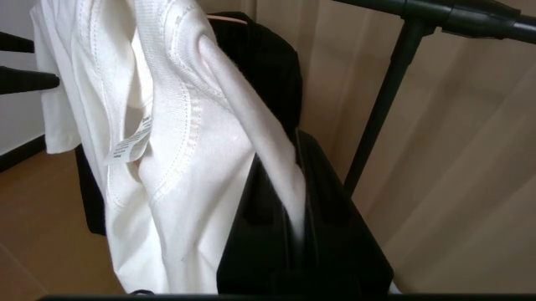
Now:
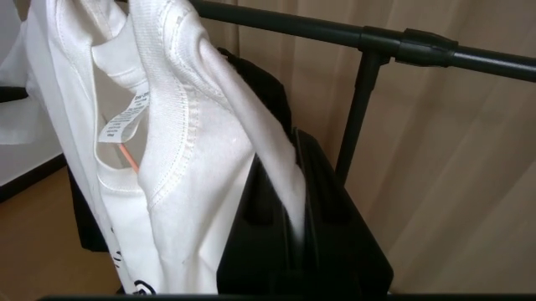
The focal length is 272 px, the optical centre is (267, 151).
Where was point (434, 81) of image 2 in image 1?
[460, 64]
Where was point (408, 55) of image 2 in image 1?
[459, 24]
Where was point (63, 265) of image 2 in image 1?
[68, 234]
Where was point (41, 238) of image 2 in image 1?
[46, 207]
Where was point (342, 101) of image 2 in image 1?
[360, 81]
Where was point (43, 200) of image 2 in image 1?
[48, 170]
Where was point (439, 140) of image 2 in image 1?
[457, 127]
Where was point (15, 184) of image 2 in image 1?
[20, 153]
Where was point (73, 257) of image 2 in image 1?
[77, 228]
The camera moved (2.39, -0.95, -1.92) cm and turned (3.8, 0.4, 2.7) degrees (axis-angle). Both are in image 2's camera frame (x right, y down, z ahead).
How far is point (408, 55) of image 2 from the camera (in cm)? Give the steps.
Match in image 1: (459, 24)
Lens distortion: small
Without the rotation = (459, 24) rotated by (-3.8, -0.4, -2.7) degrees = (445, 37)
Shift in x = 445 - 408 = 37 px
Pixels from centre = 445 - 267 = 178 px
Depth = (focal length * move right - pixels from centre * move ahead) / shift = (272 * 2.39 - 178 * (-1.92)) / 37 = (650.08 - (-341.76)) / 37 = 991.84 / 37 = 26.8 cm
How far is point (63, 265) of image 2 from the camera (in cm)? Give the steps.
Match in image 1: (68, 234)
Lens distortion: small
Without the rotation = (68, 234) rotated by (-3.8, -0.4, -2.7) degrees = (65, 264)
Shift in x = 65 - 63 = 2 px, too small to triangulate
Depth by eye ~ 119.6 cm
